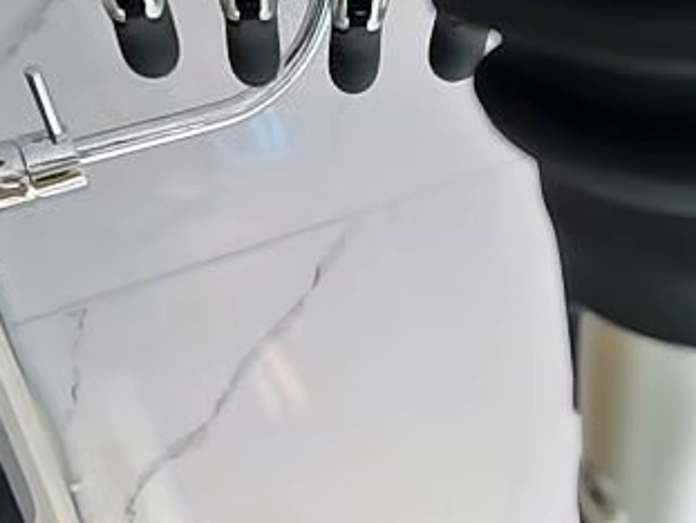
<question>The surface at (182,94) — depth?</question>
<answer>585 mm.</answer>
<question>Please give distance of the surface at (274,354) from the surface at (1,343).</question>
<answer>235 mm.</answer>
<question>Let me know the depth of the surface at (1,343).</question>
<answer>552 mm.</answer>
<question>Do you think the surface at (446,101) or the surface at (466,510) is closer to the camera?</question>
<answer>The surface at (446,101).</answer>
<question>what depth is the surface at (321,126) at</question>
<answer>633 mm.</answer>
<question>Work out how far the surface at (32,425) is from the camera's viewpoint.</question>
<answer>568 mm.</answer>
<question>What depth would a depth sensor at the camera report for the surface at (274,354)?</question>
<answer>674 mm.</answer>
